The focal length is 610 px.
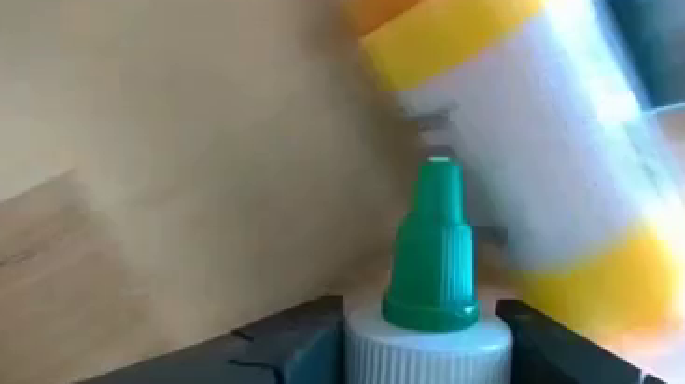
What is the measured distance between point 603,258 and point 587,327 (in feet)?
0.04

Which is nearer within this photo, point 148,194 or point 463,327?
point 463,327

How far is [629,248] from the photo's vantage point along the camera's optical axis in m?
0.09

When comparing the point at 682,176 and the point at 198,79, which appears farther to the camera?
the point at 682,176

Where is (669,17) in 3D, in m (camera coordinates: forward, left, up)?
(0.128, -0.071, 0.038)

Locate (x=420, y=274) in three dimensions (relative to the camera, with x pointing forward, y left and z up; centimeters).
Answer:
(8.9, -1.2, -1.2)

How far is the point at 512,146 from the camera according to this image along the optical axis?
0.308 feet

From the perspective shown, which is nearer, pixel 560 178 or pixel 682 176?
pixel 560 178

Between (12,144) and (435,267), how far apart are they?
7.6cm

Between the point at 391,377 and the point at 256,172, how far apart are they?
5.2 cm

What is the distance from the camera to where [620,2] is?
4.79 inches

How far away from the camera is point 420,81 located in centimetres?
9.6

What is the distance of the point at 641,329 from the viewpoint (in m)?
0.10

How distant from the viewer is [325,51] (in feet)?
0.40

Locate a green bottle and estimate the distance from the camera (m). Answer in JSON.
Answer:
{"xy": [428, 371], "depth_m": 0.082}

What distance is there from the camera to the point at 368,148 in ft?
0.41

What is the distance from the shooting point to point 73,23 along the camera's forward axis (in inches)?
4.28

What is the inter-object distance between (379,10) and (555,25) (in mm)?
27
